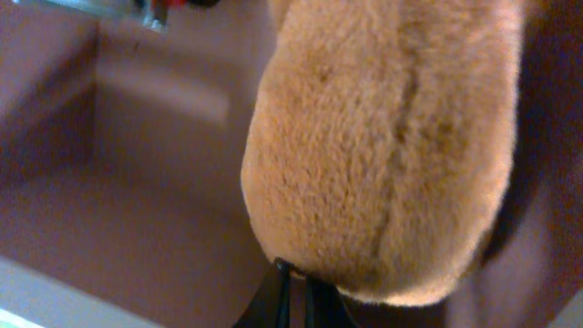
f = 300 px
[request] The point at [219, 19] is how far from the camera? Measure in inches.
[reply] 5.4
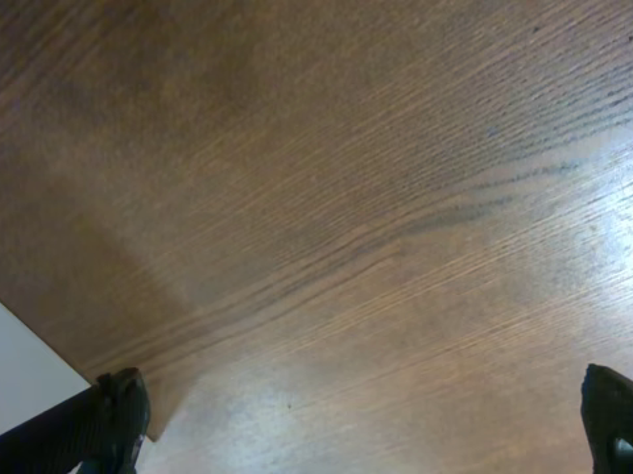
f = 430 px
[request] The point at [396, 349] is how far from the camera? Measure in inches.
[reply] 10.5
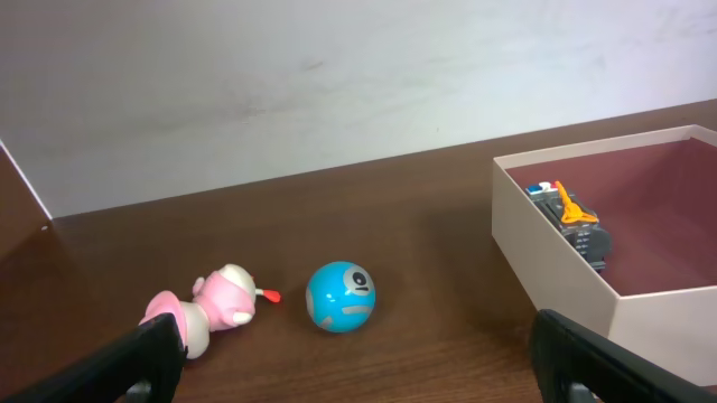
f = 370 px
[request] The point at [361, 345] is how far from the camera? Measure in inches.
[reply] 11.9
